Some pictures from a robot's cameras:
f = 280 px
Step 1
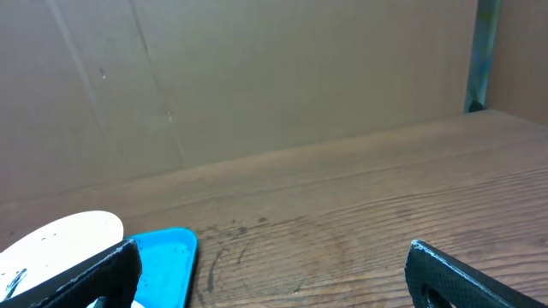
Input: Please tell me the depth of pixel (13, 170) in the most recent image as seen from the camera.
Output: 0.613 m
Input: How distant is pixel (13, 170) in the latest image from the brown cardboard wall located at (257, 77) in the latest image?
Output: 0.579 m
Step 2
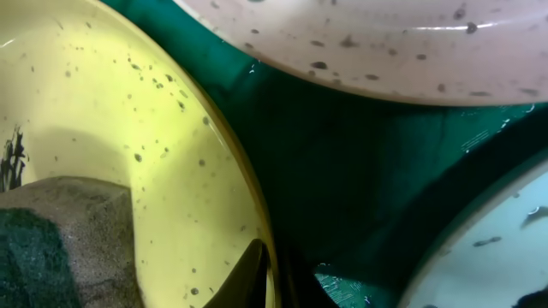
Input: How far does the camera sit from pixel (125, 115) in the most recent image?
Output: 0.110 m
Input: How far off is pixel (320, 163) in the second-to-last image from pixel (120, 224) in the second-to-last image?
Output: 0.358 m
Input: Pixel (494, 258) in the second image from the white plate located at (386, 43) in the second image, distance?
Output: 0.072 m
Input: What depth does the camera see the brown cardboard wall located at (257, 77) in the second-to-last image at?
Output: 0.585 m
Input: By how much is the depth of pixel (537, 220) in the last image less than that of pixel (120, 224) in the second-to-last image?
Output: 0.321 m
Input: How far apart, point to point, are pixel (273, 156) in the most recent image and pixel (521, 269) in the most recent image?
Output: 0.083 m
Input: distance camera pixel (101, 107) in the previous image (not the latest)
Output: 0.578 m
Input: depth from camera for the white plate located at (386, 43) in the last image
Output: 0.073 m
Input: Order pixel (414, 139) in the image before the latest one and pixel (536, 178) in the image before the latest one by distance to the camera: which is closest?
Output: Pixel (536, 178) in the image before the latest one
